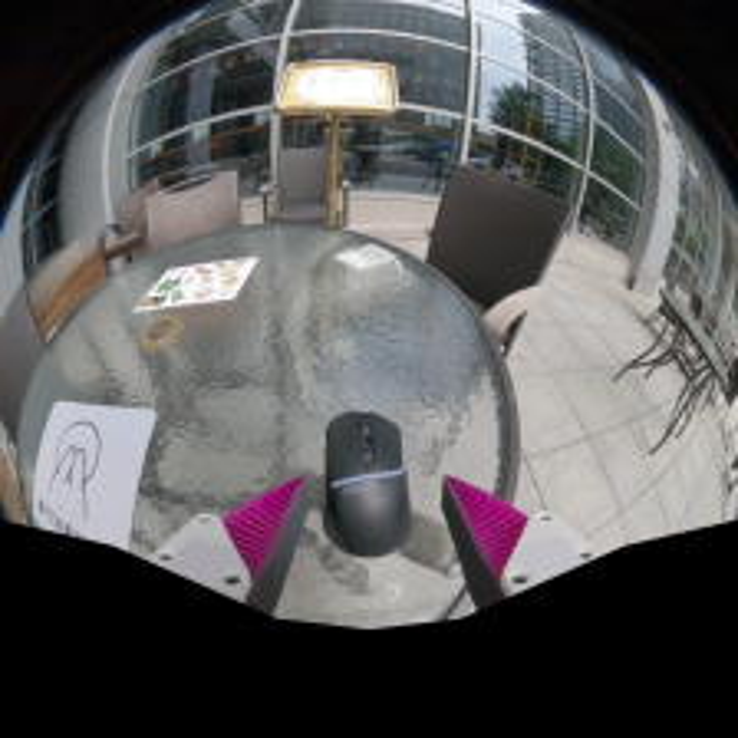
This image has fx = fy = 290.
**Question:** Measure the straight-line distance from the point at (222, 308) to the point at (172, 199). Measure in meters. Number only.
**Answer:** 1.144

**Question:** Estimate the distance from the camera to the round grey marbled table @ (364, 331). Measure in meters. Number only.
**Answer:** 0.350

**Question:** Compare the dark grey computer mouse @ (364, 482) with the point at (594, 403): which one is closer to the camera?
**Answer:** dark grey computer mouse @ (364, 482)

**Question:** what depth is the point at (400, 522) at
Measure in meters. Number only.
**Answer:** 0.171

**Question:** Camera distance of the point at (222, 308)? Measure in meters. Number only.
**Answer:** 0.371

**Question:** Is the point at (294, 146) less than 0.9 meters from the camera?
**Answer:** No.

**Question:** Is the point at (238, 364) in front of the point at (172, 199), as seen from the camera?
**Answer:** Yes.

